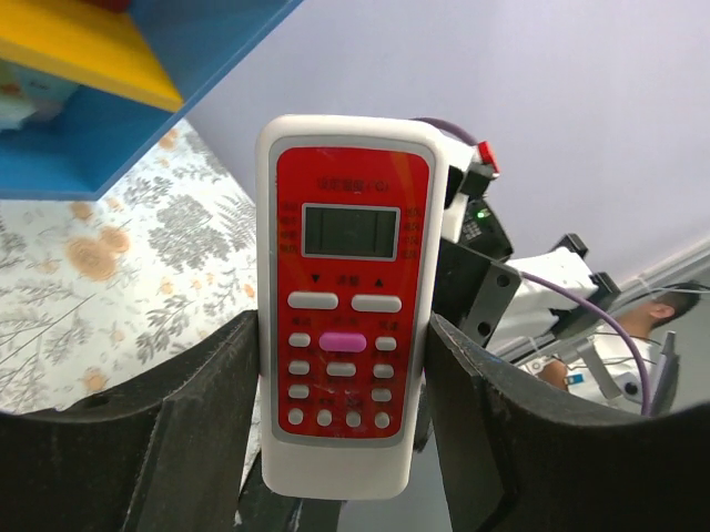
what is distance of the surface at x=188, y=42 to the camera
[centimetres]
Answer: 36.5 centimetres.
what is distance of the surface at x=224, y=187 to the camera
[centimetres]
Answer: 67.8 centimetres.
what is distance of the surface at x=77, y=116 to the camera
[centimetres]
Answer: 40.7 centimetres.
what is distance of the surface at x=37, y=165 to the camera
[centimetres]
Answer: 37.2 centimetres.
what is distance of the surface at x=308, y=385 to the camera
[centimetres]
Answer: 13.9 centimetres.
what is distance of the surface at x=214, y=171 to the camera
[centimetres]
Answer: 68.2 centimetres.
